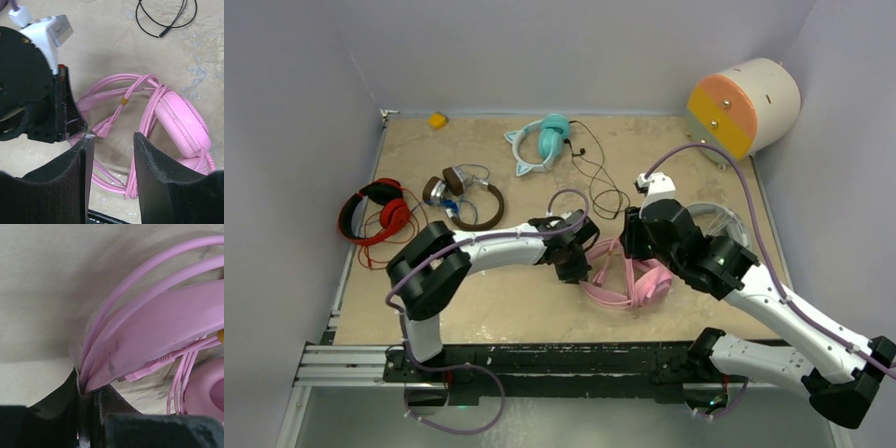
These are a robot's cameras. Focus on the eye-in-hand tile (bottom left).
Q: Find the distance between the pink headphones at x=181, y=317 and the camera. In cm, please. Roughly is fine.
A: 9
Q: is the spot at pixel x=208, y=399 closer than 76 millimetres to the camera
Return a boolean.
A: false
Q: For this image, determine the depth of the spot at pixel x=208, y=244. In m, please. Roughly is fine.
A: 0.13
